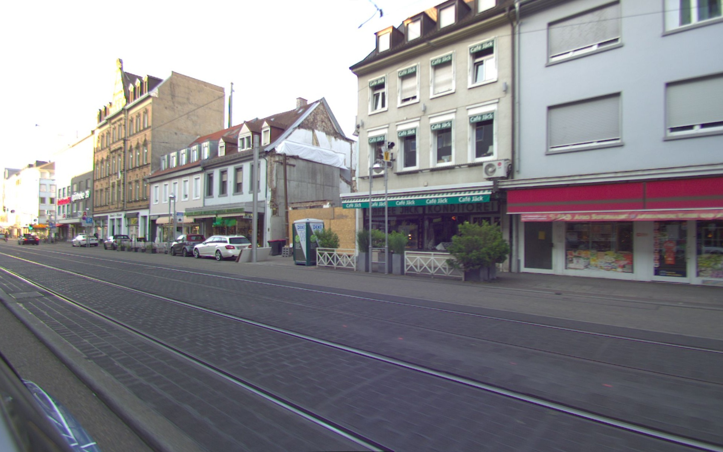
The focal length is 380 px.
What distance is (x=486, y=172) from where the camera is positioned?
15.7m

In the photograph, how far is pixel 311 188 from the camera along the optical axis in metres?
29.2

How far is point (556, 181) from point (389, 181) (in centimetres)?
846

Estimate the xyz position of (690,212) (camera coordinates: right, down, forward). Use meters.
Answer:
(9.55, -0.34, 10.73)

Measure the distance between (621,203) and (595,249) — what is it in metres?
2.25

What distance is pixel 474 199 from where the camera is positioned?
48.3ft

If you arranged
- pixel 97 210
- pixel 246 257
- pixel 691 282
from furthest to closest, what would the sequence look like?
pixel 97 210 > pixel 246 257 > pixel 691 282

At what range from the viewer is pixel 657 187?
1126cm

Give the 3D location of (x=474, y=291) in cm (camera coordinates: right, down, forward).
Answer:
(331, 181, 1046)

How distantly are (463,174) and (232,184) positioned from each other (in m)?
19.6

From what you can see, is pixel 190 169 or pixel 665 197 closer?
pixel 665 197

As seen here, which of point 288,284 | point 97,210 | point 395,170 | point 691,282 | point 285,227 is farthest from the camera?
point 97,210

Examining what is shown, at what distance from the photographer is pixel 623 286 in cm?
1130

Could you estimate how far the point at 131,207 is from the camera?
4463 centimetres

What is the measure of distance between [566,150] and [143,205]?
42.3m

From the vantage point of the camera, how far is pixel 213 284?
34.4ft

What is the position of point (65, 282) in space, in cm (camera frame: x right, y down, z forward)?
(-848, 163, 1096)

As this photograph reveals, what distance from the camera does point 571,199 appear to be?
12.7 meters

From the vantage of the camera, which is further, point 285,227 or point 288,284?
point 285,227

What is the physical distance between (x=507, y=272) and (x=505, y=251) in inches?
112

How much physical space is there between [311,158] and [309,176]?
139 cm

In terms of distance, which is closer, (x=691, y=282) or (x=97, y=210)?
(x=691, y=282)

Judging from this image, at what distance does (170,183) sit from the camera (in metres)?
37.8
